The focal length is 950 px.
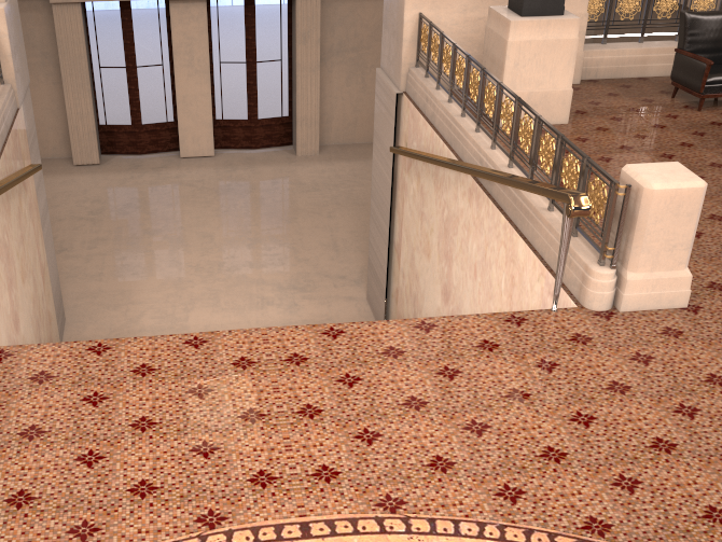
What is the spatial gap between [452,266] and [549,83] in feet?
6.50

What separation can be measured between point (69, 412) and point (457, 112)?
518cm

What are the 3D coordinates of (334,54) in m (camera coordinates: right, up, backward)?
(-0.50, 3.82, -17.60)

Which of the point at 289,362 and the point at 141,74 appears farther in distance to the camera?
the point at 141,74

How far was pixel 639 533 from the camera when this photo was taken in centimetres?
418

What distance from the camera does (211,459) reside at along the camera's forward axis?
455cm

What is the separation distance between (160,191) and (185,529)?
1242cm

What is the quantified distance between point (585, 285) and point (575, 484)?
6.20 ft

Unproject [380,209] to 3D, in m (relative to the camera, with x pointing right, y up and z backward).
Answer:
(0.23, 0.71, -11.45)

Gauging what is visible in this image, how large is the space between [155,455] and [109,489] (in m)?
0.33

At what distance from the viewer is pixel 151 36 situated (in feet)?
54.8

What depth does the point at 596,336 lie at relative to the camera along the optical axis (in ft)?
19.0

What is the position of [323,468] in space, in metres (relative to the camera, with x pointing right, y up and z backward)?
(-0.18, -0.95, -4.52)

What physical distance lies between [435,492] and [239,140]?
14.1m

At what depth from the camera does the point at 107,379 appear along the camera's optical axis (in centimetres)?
517

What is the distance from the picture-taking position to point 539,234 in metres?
6.82

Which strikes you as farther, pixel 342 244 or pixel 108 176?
pixel 108 176

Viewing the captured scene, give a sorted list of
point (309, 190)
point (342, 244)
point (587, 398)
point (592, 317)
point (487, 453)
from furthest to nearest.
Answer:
point (309, 190)
point (342, 244)
point (592, 317)
point (587, 398)
point (487, 453)

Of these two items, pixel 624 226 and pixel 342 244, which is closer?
pixel 624 226

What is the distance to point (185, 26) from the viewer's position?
1645 cm

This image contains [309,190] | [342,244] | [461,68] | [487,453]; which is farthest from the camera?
[309,190]

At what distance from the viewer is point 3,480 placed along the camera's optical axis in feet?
14.2

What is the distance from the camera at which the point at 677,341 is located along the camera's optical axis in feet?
18.9
